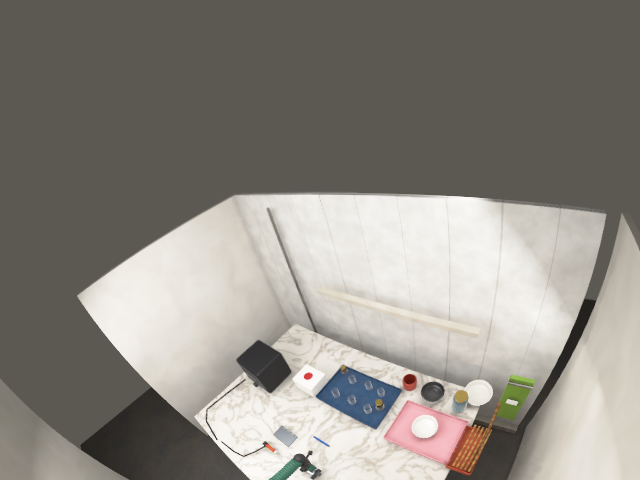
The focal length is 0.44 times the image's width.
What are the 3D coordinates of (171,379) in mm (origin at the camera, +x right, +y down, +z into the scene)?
(-1498, 1407, 2301)

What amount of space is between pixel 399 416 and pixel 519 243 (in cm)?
141.8

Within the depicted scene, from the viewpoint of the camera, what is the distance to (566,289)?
1.07 m

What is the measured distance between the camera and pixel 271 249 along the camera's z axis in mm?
2764

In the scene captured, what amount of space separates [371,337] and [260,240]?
145.5 cm

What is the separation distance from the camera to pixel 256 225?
8.894ft

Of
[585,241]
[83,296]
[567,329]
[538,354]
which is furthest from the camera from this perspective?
[83,296]

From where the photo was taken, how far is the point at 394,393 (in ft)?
6.11

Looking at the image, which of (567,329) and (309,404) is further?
(309,404)

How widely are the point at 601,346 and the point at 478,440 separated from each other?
1024mm

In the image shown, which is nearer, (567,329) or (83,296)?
(567,329)

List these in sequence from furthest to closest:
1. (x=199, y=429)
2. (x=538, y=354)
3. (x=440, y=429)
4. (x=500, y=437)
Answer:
(x=199, y=429), (x=500, y=437), (x=440, y=429), (x=538, y=354)

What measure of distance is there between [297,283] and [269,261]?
444 millimetres

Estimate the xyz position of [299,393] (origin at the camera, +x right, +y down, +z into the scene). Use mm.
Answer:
(-172, 1286, 2097)

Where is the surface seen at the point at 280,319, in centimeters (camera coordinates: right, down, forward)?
(-49.1, 98.9, 335.9)

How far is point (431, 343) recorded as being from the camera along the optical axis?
77.75 inches

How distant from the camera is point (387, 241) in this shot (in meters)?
1.76

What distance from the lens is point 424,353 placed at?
2.09 metres

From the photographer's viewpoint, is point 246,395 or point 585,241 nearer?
point 585,241

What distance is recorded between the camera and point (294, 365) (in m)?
2.39

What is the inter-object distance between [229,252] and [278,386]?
1.39 meters

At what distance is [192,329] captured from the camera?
2.48 m

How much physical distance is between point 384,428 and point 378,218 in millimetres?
1472
